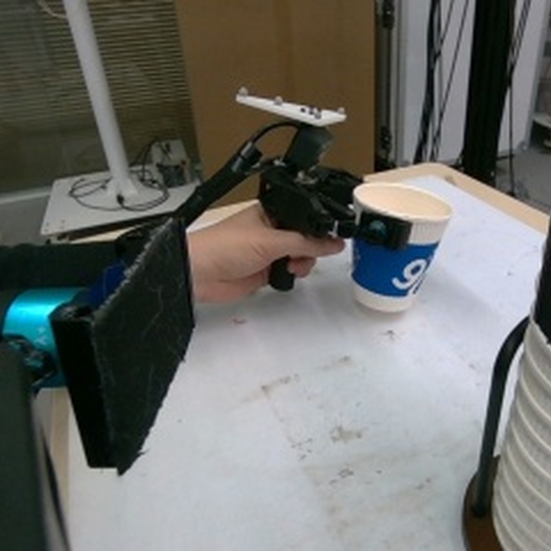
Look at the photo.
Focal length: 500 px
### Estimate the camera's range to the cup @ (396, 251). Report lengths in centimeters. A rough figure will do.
It's roughly 39 centimeters from the lens.

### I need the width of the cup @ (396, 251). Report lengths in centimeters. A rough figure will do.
6 centimeters or so.

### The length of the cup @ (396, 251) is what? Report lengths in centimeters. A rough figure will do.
close to 11 centimeters

